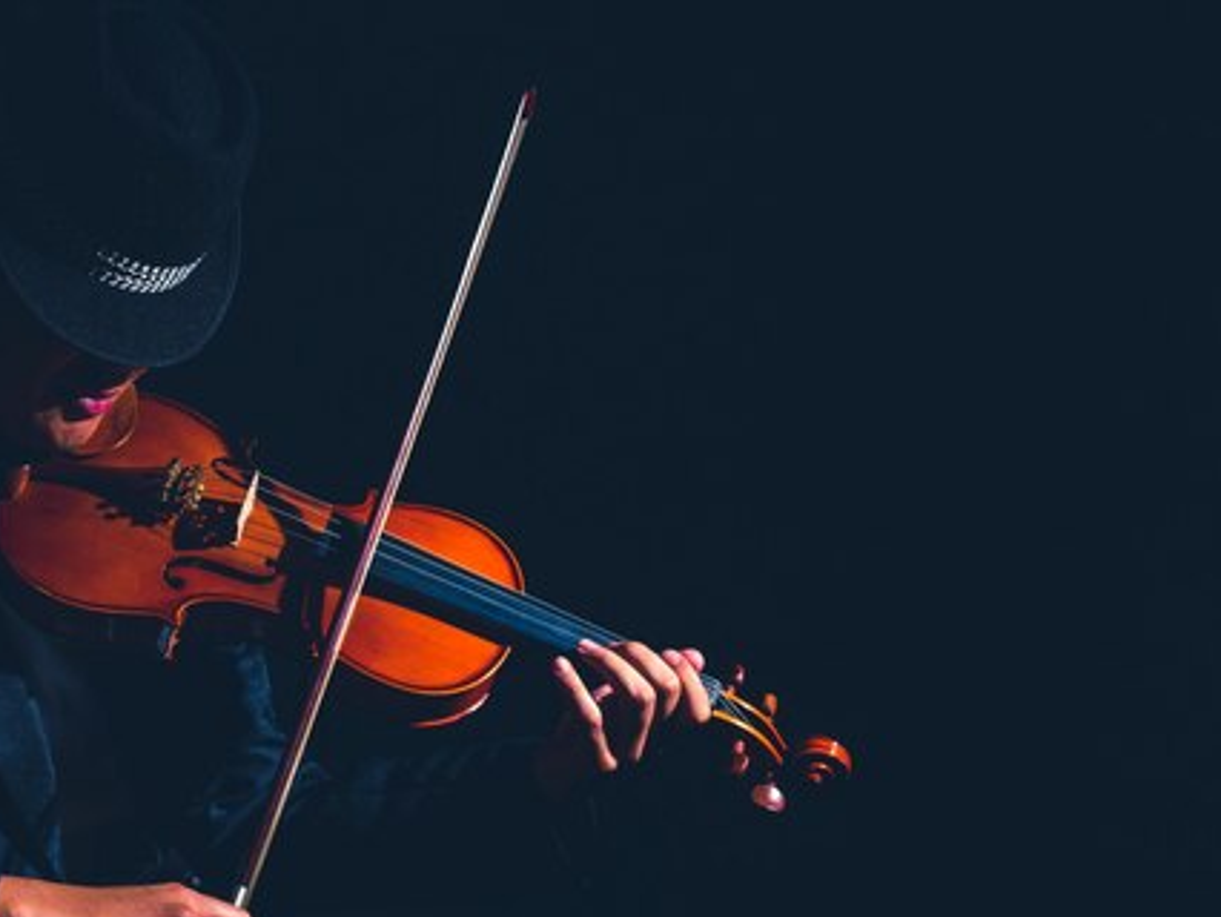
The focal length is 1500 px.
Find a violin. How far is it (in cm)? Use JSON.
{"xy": [296, 568], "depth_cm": 108.6}
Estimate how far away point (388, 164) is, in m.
1.275
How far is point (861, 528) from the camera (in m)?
1.216
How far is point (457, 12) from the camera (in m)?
1.231
